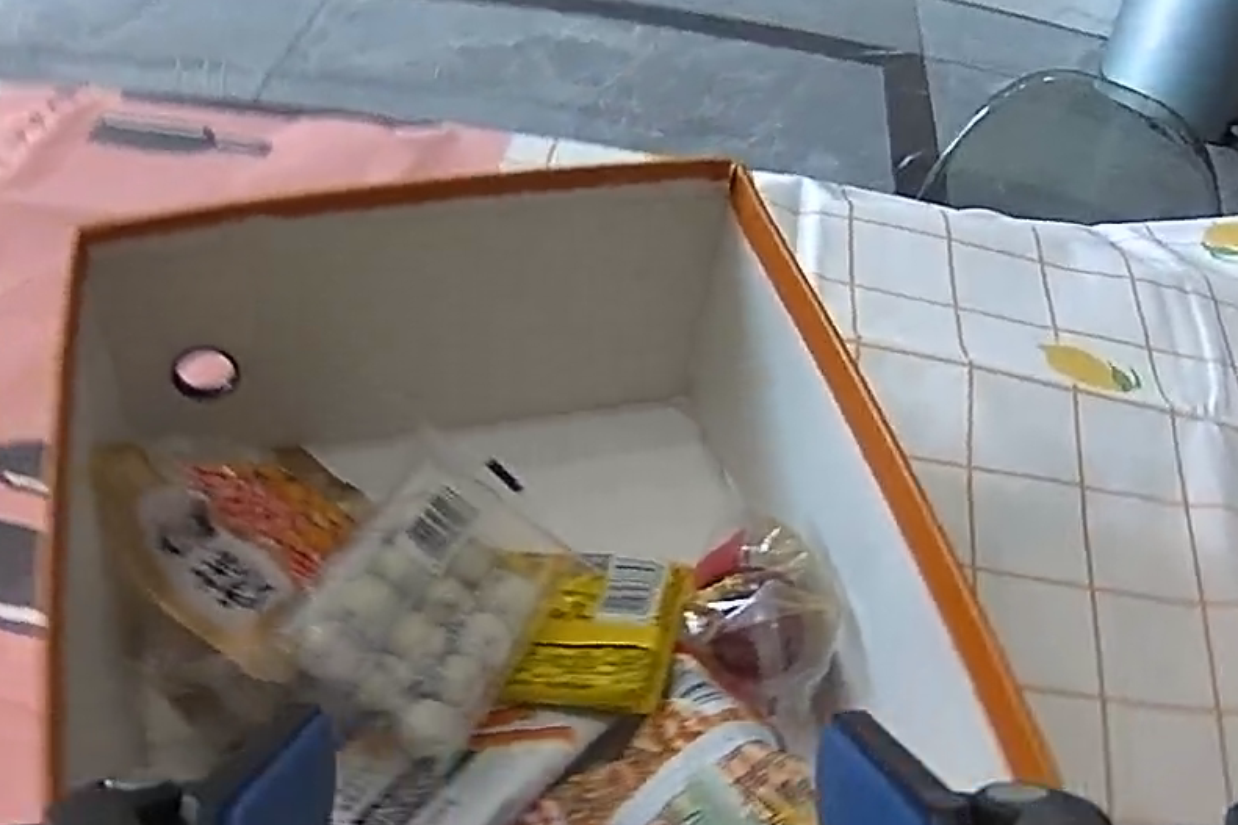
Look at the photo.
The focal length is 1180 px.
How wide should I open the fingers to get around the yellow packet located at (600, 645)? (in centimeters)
4.2
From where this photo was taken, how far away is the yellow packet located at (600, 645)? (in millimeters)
338
